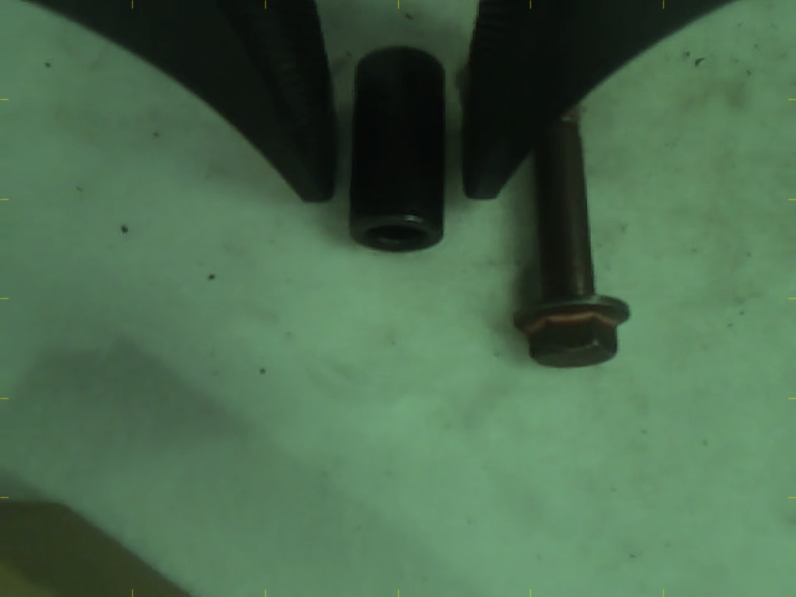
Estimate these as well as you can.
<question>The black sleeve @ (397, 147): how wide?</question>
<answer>18 mm</answer>
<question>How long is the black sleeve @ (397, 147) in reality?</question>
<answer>38 mm</answer>
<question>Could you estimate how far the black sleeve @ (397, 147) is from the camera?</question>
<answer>111 mm</answer>
